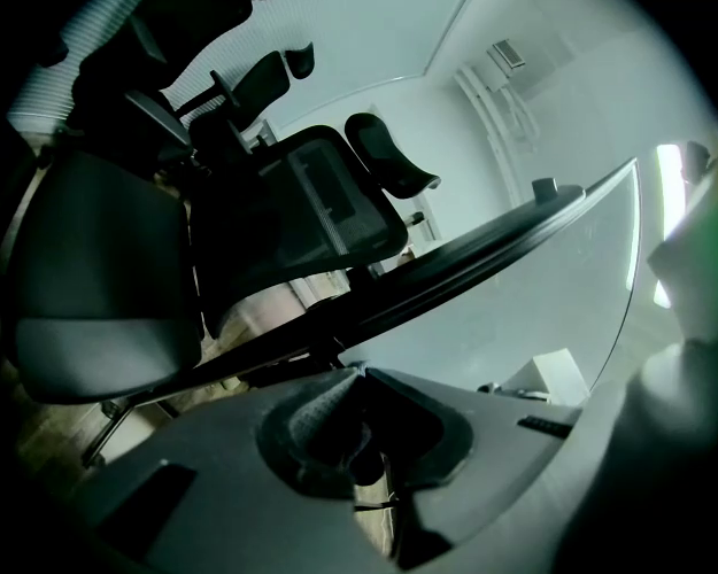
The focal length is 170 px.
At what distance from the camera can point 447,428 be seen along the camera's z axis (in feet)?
0.14

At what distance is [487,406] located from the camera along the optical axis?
0.165 ft

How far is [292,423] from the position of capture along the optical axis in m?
0.05

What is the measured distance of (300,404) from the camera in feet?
0.20
